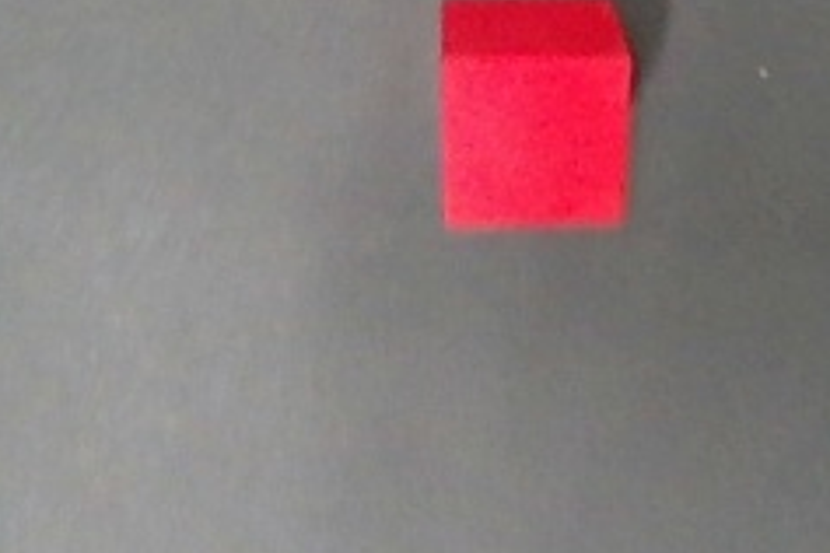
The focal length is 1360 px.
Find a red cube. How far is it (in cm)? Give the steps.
Pixel: (534, 64)
Opposite edges: (443, 111), (628, 111)
Size in the image = 628 - 443 = 185 px
True size ~ 3.4 cm
Distance = focal length * true size / size in the image = 1360 * 3.4 / 185 = 25.0 cm
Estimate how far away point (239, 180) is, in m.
0.295
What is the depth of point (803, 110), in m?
0.296
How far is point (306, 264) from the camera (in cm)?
30.6
